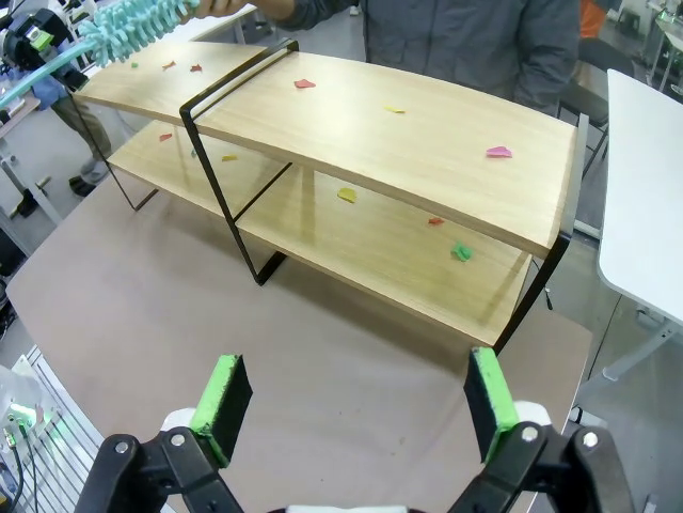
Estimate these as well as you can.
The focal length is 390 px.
depth order the shelves located at (404, 128) vs pixel (97, 81) - farther:
Pixel (97, 81).
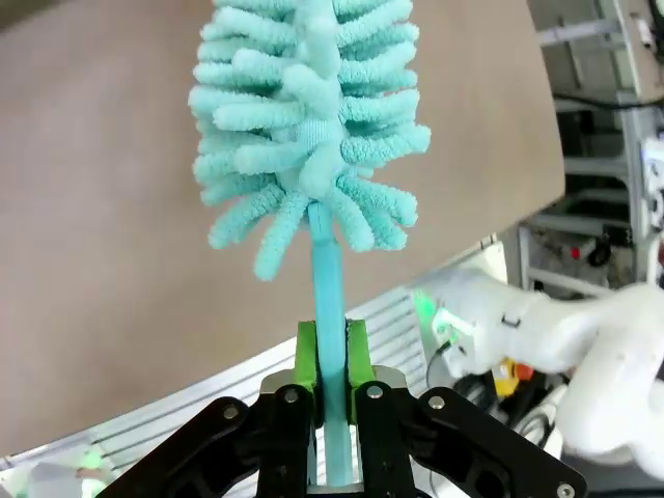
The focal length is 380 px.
depth order the beige-brown table located at (94, 229) vs pixel (474, 469) - farther:
The beige-brown table located at (94, 229).
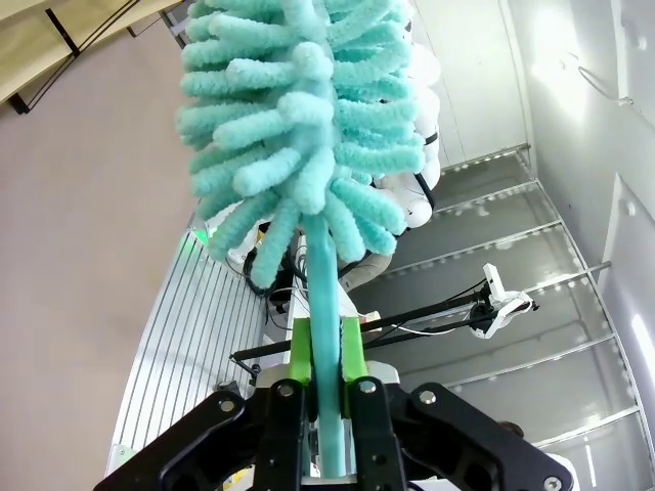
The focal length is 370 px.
depth order pixel (167, 74) vs pixel (266, 304) - farther:
Pixel (266, 304).
